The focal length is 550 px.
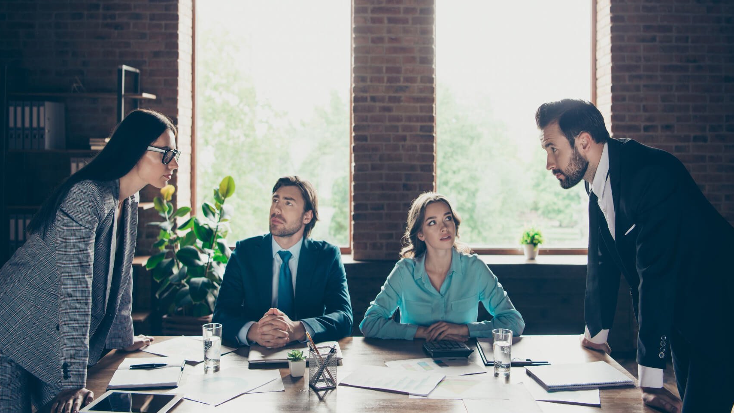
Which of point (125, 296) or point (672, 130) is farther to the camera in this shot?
point (672, 130)

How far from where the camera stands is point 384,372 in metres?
1.78

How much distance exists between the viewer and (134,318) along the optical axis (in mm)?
3846

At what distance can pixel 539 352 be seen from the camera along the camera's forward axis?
79.1 inches

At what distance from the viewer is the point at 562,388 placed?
1.64 m

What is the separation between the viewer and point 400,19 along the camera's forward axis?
4122 mm

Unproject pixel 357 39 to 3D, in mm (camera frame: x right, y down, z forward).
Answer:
(-67, -1239, 4127)

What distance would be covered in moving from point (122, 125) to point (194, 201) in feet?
8.47

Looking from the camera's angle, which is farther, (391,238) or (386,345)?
(391,238)

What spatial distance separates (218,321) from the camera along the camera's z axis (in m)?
2.25

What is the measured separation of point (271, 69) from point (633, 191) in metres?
3.37

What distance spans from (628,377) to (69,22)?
169 inches

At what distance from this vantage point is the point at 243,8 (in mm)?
4486

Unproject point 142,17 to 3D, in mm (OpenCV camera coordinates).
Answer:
(-1656, -1391, 4131)

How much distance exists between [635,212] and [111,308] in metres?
1.76

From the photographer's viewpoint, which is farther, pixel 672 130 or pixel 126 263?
pixel 672 130

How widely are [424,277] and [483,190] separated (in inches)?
82.2

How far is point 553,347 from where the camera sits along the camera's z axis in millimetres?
2078

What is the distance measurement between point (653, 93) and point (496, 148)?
1199mm

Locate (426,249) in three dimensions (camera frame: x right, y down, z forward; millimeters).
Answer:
(283, 201, 2600)

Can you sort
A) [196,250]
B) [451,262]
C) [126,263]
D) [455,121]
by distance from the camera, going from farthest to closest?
[455,121] → [196,250] → [451,262] → [126,263]

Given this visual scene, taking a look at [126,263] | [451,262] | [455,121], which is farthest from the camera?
[455,121]

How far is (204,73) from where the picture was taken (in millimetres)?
4472
